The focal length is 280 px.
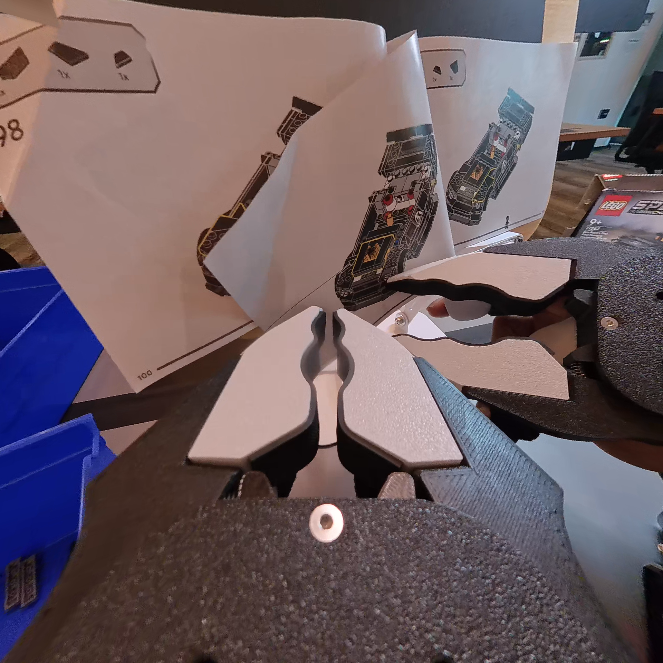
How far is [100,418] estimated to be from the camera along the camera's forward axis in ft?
1.02

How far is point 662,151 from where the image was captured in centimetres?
232.6

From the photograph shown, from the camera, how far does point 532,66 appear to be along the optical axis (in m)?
0.20

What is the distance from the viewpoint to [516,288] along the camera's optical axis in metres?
0.14

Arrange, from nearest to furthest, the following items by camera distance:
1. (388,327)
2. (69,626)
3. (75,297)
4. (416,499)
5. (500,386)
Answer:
(69,626), (416,499), (75,297), (500,386), (388,327)

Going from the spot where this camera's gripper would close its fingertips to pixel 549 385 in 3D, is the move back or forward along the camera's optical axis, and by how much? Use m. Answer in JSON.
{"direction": "back", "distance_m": 0.023}

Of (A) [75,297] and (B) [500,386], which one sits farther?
(B) [500,386]

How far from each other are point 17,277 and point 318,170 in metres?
0.48

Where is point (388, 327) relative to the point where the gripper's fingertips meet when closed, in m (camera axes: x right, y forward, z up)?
(0.082, 0.251, -0.004)

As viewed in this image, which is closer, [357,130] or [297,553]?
[297,553]

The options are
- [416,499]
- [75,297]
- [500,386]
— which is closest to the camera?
[416,499]

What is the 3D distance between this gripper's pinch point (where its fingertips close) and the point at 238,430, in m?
0.09

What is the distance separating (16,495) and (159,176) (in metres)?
0.24

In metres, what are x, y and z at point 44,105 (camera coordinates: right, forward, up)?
(-0.087, 0.084, 0.069)

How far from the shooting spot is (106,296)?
108 millimetres

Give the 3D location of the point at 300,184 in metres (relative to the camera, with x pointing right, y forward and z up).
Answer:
(-0.015, 0.138, 0.073)

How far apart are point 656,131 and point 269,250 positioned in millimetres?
3855

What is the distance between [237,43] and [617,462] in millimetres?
399

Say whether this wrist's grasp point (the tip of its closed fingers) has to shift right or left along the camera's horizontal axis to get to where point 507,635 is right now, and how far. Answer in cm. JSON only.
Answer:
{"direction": "right", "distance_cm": 2.5}

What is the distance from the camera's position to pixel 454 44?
0.542 feet

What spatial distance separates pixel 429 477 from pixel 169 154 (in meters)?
0.14

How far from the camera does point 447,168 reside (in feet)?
0.63

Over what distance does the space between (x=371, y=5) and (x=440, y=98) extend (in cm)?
6.0

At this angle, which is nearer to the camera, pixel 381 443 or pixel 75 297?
pixel 381 443

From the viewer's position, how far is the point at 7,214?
127.3 centimetres

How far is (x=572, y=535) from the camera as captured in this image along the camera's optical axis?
0.691 feet

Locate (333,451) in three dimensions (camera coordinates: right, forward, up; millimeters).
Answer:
(2, 270, -117)
